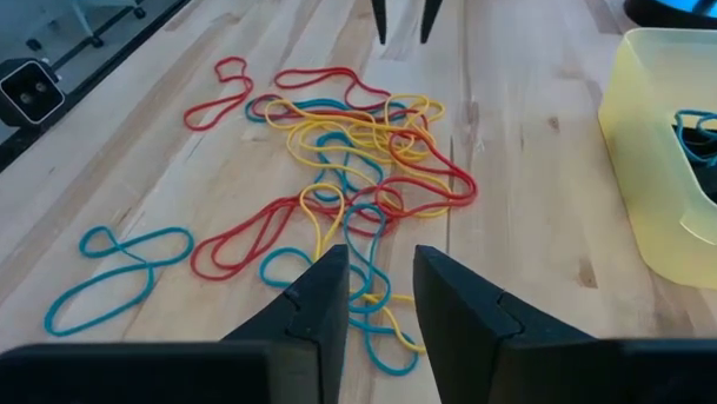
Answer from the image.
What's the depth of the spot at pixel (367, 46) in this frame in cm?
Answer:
~41.9 cm
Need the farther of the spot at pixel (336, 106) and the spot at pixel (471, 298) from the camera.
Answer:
The spot at pixel (336, 106)
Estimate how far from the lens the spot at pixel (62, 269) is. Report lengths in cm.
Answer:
~25.0 cm
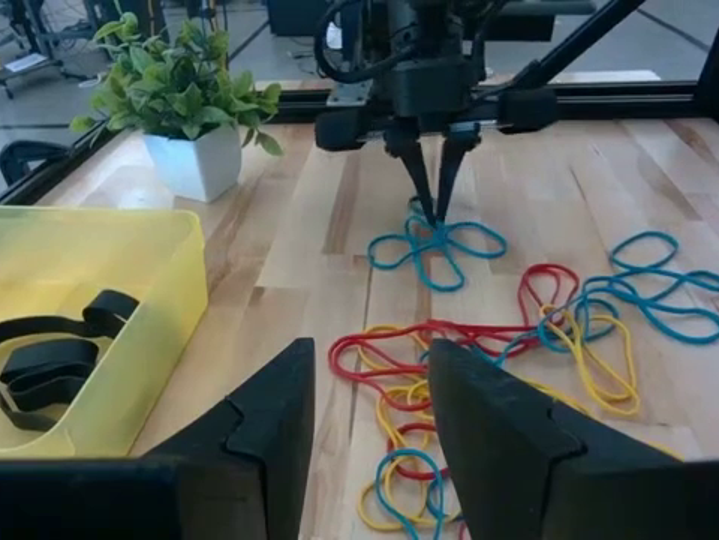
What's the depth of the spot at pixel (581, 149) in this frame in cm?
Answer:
~51.7 cm
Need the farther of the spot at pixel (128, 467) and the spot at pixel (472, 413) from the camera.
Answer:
The spot at pixel (472, 413)
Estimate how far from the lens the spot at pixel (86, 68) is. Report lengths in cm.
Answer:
~336.5 cm
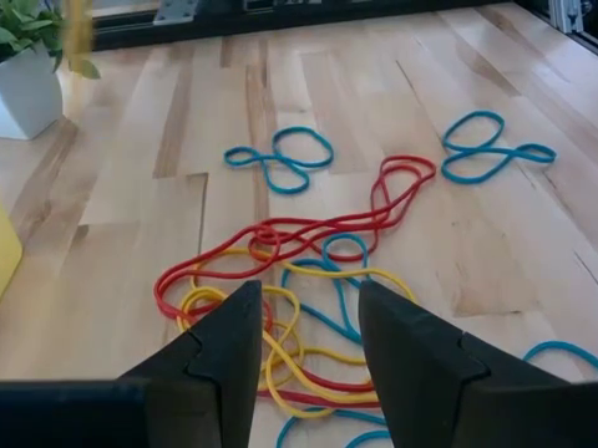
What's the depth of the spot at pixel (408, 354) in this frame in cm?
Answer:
~7.7 cm
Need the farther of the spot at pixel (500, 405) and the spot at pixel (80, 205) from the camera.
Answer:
The spot at pixel (80, 205)
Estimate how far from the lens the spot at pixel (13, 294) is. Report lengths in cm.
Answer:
~22.4 cm
